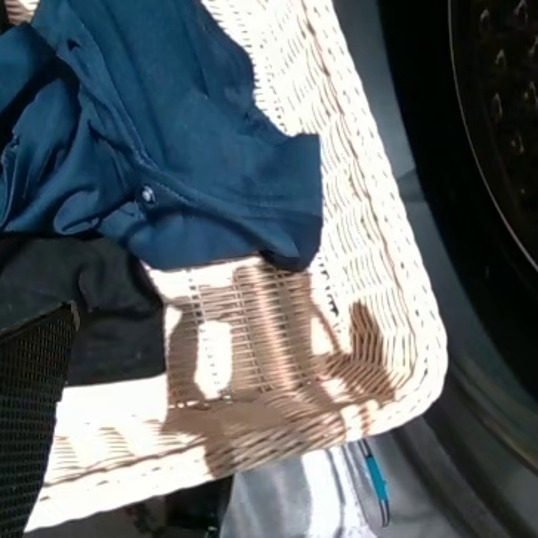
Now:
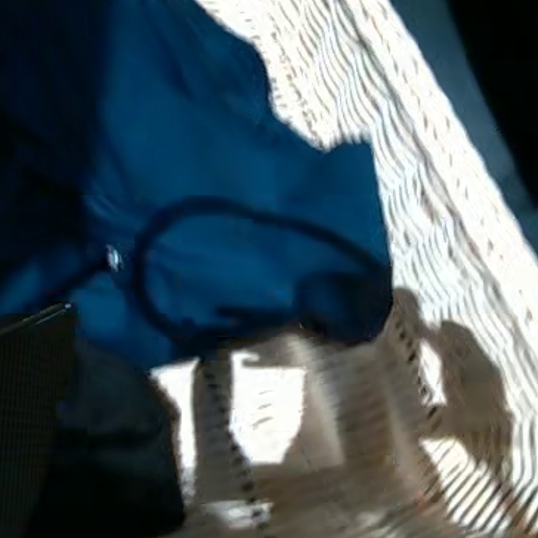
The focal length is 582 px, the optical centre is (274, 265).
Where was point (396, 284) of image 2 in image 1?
[323, 237]
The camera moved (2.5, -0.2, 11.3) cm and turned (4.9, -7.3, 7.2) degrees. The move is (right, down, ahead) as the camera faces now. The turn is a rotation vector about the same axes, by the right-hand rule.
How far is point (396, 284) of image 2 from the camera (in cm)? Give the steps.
In image 1: (323, 237)
Lens distortion: small
With the camera's turn undone = (323, 237) rotated by (-4.9, 7.3, -7.2) degrees = (398, 276)
Disparity in y = 276 − 284 = -8 px, too small to triangulate
Depth by eye ≈ 24.6 cm
